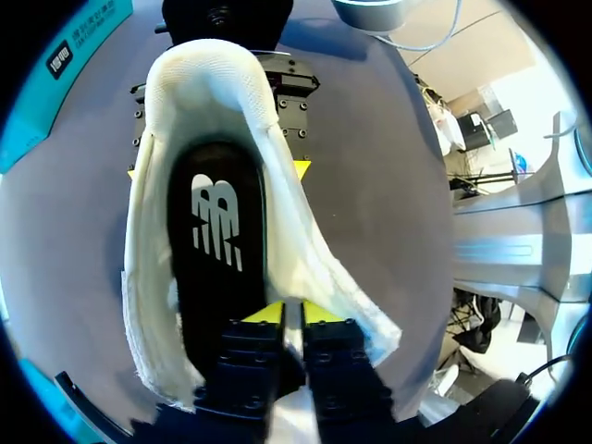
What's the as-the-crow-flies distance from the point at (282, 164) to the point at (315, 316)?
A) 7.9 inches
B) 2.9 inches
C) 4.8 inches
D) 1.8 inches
B
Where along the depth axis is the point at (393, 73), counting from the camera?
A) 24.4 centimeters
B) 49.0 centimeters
A
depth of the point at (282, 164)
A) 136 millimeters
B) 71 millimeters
B
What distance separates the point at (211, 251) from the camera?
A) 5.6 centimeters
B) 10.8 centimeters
B
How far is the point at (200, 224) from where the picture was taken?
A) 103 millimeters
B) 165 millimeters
A
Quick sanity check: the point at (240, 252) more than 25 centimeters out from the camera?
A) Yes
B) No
B
